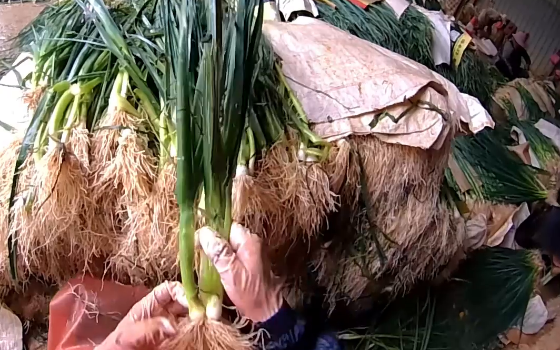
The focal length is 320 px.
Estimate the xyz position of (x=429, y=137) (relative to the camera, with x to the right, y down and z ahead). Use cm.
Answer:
(27.1, -5.8, 53.5)

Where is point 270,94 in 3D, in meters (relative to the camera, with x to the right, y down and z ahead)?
(-0.014, -0.124, 0.495)

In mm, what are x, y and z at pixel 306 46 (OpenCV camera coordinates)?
(68, -282, 683)

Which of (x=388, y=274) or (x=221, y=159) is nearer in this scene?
(x=221, y=159)

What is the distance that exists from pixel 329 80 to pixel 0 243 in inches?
26.26

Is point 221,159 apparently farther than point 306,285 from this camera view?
No

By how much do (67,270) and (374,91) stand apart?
69.1cm

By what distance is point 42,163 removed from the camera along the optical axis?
36.2cm

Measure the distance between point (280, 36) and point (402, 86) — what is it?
334 mm

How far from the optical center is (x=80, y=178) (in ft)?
1.27

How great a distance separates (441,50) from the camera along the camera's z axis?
1.92 m

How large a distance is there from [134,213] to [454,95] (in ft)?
2.69

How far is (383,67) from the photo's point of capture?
0.60 metres

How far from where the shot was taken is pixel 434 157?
0.60m

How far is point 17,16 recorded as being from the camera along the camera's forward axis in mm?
1209

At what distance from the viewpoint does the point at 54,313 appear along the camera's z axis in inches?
15.16

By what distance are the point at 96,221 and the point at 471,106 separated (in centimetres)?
90.3

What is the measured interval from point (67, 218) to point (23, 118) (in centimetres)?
23.4

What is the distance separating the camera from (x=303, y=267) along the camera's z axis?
603 millimetres

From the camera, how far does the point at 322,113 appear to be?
538mm
